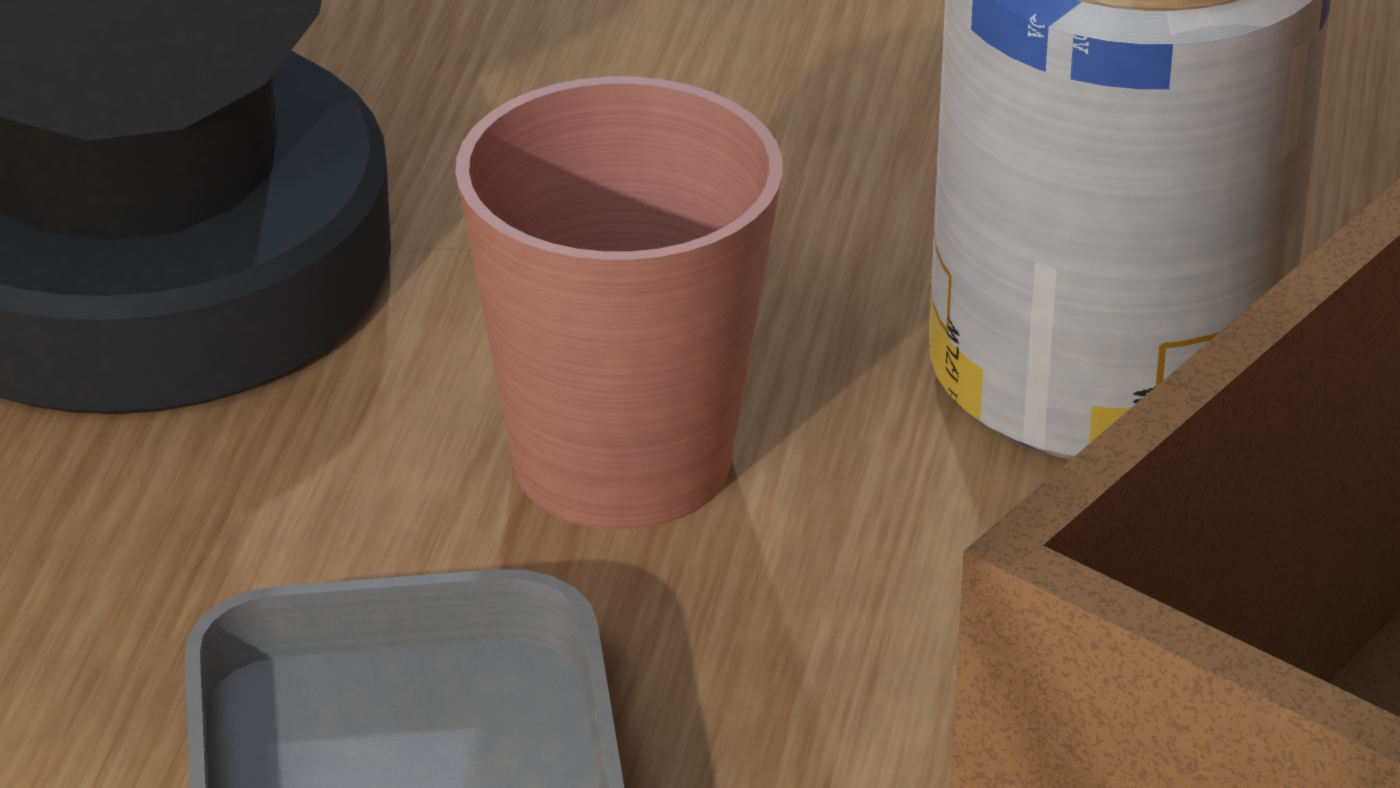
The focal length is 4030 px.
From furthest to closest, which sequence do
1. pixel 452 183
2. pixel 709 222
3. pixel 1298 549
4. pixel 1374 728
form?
pixel 452 183 → pixel 709 222 → pixel 1298 549 → pixel 1374 728

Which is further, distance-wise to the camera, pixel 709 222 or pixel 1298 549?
pixel 709 222

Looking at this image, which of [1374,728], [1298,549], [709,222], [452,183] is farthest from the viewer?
[452,183]

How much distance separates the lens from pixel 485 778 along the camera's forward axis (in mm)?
863

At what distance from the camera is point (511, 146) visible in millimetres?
925

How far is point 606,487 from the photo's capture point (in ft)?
3.035

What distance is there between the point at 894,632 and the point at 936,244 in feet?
0.338

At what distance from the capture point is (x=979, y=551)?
0.740 metres

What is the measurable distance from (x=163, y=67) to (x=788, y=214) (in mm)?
188

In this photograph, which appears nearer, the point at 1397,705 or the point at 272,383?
the point at 1397,705

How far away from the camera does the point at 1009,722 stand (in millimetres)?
755

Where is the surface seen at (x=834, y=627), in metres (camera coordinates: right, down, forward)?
(0.030, 0.052, 0.907)

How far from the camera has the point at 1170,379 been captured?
2.566 feet

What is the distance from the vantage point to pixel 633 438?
2.998ft

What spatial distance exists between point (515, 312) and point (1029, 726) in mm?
196

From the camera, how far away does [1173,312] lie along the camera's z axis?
0.922 meters

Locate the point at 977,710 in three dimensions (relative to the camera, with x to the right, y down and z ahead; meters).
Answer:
(0.052, 0.060, 0.760)

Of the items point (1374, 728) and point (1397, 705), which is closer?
point (1374, 728)

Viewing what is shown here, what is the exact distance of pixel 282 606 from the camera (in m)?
0.885

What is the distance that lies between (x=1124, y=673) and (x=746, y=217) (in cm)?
19.4

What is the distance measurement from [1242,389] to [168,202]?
29.5 centimetres

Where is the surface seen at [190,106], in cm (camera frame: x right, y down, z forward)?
(-11.7, -6.6, 92.9)

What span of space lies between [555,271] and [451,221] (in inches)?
6.19
